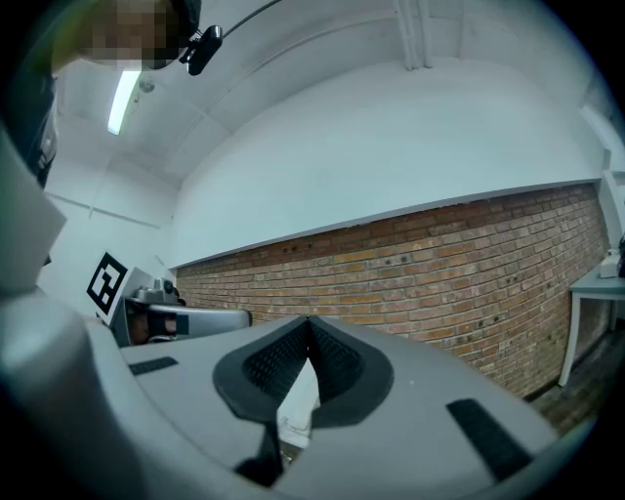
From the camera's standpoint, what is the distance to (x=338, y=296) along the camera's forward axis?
2.651 ft

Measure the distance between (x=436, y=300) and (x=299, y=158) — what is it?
1188 mm

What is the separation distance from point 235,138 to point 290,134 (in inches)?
41.59

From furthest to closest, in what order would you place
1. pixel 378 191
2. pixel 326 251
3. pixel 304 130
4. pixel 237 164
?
pixel 237 164 > pixel 304 130 > pixel 326 251 > pixel 378 191

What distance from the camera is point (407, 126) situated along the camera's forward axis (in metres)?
0.639

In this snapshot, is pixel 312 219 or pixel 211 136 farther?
pixel 211 136

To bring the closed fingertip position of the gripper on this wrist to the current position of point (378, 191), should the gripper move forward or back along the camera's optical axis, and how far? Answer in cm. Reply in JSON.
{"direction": "forward", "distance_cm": 56.5}

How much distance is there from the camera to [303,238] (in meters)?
0.977

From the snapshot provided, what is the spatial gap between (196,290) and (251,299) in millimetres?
1069

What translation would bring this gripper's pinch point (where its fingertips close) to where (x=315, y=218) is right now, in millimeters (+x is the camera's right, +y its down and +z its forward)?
(29, -212, 694)

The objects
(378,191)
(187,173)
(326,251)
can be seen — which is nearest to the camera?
(378,191)

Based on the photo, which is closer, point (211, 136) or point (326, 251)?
point (326, 251)

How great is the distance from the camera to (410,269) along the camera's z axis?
2.190 ft

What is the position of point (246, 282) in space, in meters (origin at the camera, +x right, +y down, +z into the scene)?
(-0.540, 0.295, 1.144)

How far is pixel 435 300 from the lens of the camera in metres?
0.584

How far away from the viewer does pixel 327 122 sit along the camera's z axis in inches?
35.51

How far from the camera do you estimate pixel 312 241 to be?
37.09 inches

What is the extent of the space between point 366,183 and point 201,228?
1685mm

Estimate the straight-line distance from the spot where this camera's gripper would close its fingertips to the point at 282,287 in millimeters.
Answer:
922

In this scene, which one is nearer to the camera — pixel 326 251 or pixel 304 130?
pixel 326 251

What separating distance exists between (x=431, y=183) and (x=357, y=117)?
2.224 feet

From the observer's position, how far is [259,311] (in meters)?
1.035

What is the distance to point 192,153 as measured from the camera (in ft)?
5.917

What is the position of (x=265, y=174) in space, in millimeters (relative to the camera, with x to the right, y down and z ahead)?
(-372, -579, 1075)

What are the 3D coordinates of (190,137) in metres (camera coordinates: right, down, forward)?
(-1.798, -1.636, 1.511)

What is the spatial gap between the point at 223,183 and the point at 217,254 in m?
0.785

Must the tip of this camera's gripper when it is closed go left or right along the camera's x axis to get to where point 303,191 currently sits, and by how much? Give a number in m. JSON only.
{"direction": "left", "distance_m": 0.047}
